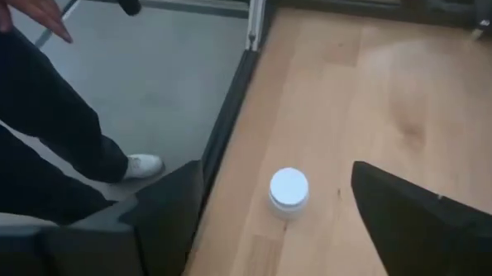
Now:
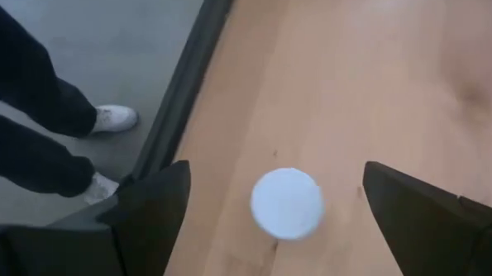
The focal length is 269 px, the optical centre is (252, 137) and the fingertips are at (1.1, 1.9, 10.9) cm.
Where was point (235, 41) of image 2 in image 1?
[255, 100]
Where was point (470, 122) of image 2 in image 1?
[409, 147]
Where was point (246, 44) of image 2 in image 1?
[262, 102]
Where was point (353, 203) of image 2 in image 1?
[335, 199]
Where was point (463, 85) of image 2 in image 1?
[405, 124]
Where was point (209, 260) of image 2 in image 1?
[242, 238]
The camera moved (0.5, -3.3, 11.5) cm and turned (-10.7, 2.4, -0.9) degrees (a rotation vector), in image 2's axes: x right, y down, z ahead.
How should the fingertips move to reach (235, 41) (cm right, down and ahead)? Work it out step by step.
Same point in image 1: (255, 100)
Lens distortion: small, but the point shifts too little to triangulate reliably
Depth ~ 23.4 cm
Right of the camera = (x - centre x) * depth / focal length = (235 - 252) * 23.4 / 269 = -1.5 cm
Down from the camera = (y - centre y) * depth / focal length = (41 - 137) * 23.4 / 269 = -8.4 cm
From the fingertips = (right, down, depth) - fingertips = (-1.5, -8.4, 23.4) - (1.1, 1.9, 10.9) = (-2.6, -10.3, 12.5) cm
Between the fingers? no
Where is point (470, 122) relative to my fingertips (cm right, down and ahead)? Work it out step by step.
Same point in image 1: (409, 147)
Lens distortion: small
With the camera's turn undone = (409, 147) rotated by (10.7, -2.4, 0.9) degrees = (396, 99)
Shift in x = 396 - 470 = -74 px
Pixels from centre = 396 - 252 = 144 px
Depth = (focal length * move right - pixels from centre * move ahead) / shift = (269 * 0.5 - 144 * 11.5) / (-74) = (134.5 - 1656) / (-74) = -1521.5 / (-74) = 20.6 cm
Right of the camera ~ 16.9 cm
Down from the camera ~ -1.1 cm
From the fingertips = (right, down, depth) - fingertips = (16.9, -1.1, 20.6) - (1.1, 1.9, 10.9) = (15.8, -3.0, 9.7) cm
Between the fingers? no
